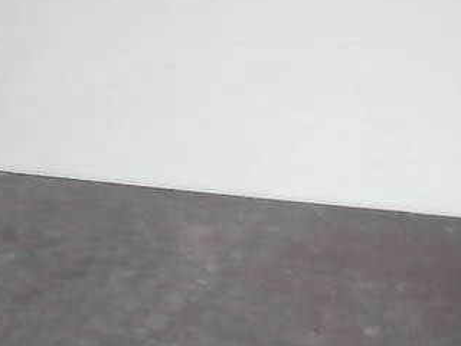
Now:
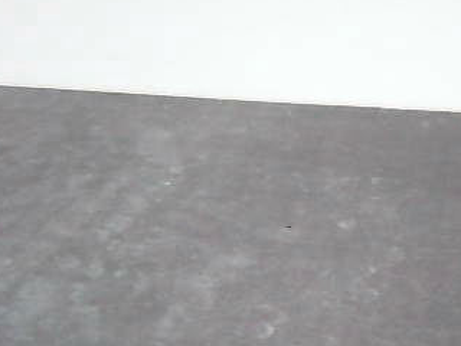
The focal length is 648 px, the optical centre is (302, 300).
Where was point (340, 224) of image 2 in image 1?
[366, 330]
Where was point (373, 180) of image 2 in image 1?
[398, 287]
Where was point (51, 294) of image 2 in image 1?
out of view
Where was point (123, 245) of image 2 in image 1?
[158, 344]
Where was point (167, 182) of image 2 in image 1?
[203, 281]
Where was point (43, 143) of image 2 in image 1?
[89, 237]
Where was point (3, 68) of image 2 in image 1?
[56, 162]
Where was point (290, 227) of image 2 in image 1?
[317, 331]
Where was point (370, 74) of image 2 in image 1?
[398, 181]
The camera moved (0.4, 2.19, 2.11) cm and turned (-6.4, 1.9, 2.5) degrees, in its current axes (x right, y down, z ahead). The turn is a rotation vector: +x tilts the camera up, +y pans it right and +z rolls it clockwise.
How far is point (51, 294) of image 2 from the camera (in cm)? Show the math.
In image 1: out of view, so can't triangulate
Depth by eye ≈ 38.7 cm
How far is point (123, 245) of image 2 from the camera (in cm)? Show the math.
In image 1: (158, 344)
Lens distortion: small
Corrected for the turn = (158, 344) rotated by (6.4, -1.9, -2.5) degrees = (136, 278)
Shift in y = 278 - 245 = 33 px
Pixels from centre = 278 - 300 = -22 px
Depth = (focal length * move down - pixels from centre * move ahead) / shift = (648 * 2.19 - (-22) * 2.11) / 33 = (1419.12 - (-46.42)) / 33 = 1465.54 / 33 = 44.4 cm
